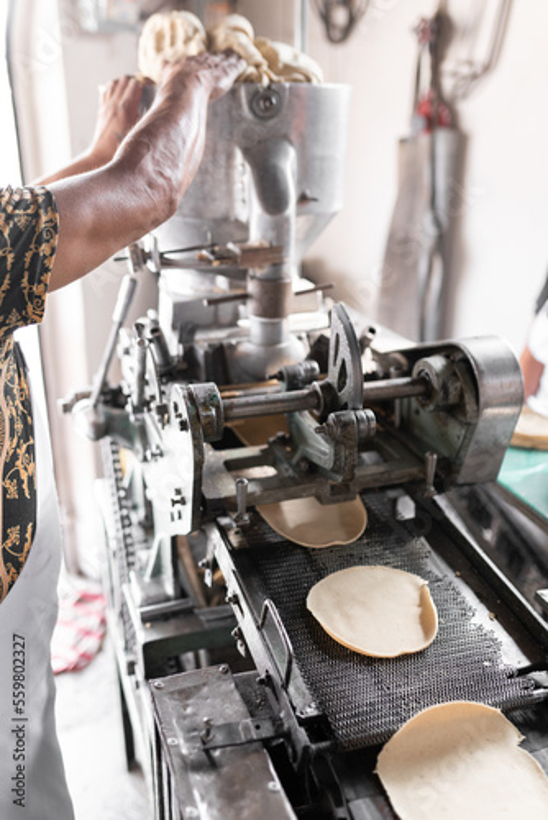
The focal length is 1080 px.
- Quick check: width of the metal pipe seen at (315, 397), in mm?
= 30
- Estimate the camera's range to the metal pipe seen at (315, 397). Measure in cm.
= 124.8
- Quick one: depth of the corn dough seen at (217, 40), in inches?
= 54.0
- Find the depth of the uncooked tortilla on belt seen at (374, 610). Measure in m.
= 1.178
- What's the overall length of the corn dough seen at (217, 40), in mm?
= 229
